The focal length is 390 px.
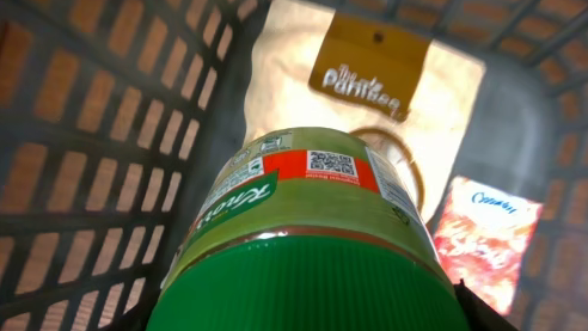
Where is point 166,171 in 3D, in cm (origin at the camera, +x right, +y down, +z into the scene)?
(-8.5, 0.4, 26.5)

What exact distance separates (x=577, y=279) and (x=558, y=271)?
13mm

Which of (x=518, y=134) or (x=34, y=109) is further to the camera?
(x=518, y=134)

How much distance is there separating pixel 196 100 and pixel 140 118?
0.048 m

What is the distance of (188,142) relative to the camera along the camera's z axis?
0.892 ft

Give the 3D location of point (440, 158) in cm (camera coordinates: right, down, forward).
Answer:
(9.6, -0.5, 25.0)

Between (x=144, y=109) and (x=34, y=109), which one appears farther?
(x=144, y=109)

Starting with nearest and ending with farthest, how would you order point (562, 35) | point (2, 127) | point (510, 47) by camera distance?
point (2, 127)
point (562, 35)
point (510, 47)

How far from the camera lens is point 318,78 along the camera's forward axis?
0.254 metres

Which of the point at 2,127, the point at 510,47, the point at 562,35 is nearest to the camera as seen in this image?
the point at 2,127

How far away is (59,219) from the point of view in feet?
0.640

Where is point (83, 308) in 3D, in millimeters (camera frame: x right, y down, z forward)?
(-127, 87, 237)

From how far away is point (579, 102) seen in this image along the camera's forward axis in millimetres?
231

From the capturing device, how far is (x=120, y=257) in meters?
0.254

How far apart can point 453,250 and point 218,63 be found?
20.0 centimetres

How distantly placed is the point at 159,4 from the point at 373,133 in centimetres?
14.6

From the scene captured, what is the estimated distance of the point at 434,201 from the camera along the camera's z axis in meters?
0.246

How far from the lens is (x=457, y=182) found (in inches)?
9.51

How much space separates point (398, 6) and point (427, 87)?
55 mm

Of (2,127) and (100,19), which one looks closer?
(2,127)

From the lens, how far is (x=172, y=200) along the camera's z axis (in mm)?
274

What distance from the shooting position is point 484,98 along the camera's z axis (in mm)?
256

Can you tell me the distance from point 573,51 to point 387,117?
11.3 cm
